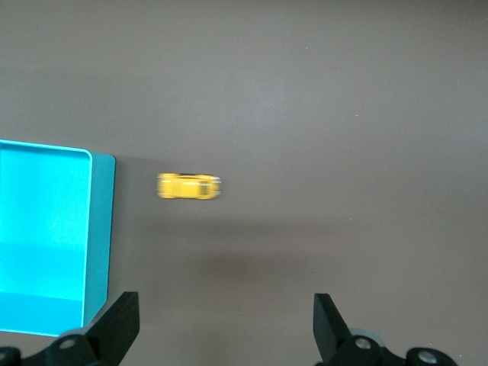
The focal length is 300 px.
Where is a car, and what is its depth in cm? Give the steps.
Position in the image: (189, 186)
Endpoints: (157, 185), (220, 187)
Span in the image = √((220 - 157)² + (187 - 185)²) = 63 px
Physical span ≈ 11.7 cm
Distance from the camera = focal length · physical span / span in the image = 300 · 11.7 / 63 = 55.7 cm
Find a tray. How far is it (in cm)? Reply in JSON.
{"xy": [101, 228], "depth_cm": 50.7}
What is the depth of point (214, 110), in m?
0.531
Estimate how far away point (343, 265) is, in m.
0.556
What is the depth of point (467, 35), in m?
0.509
